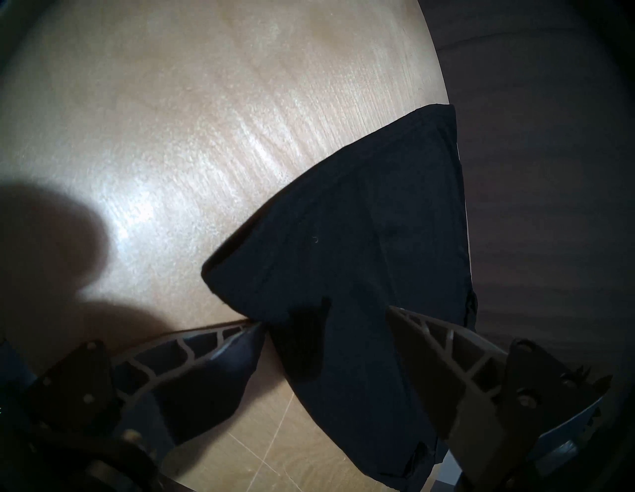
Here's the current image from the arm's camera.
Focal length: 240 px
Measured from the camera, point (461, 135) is 87.3 cm away.
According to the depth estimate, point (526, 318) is 106.4 cm from the camera.
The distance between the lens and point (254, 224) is 11.1 cm.
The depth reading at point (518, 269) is 98.5 cm.
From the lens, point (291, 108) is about 12.5 cm away.
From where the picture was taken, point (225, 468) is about 9.9 cm away.
